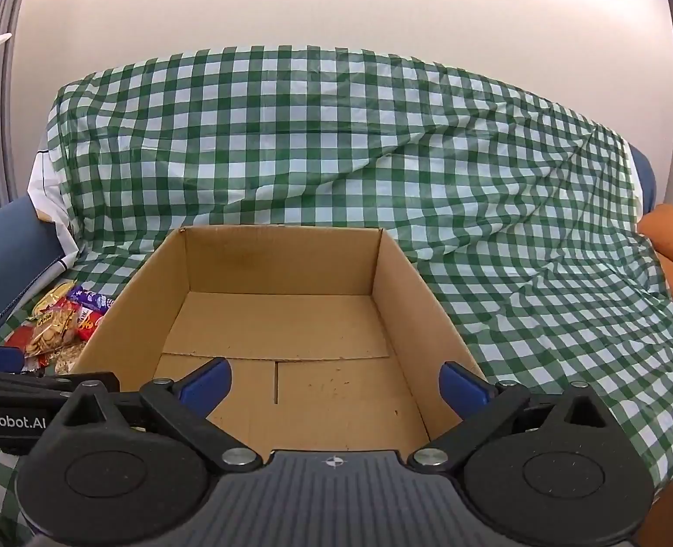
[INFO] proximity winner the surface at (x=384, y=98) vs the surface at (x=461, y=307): the surface at (x=461, y=307)
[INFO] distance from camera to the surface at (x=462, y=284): 58.0 cm
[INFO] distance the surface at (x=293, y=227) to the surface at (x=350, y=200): 26.5 cm
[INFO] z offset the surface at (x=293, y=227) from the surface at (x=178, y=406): 34.3 cm
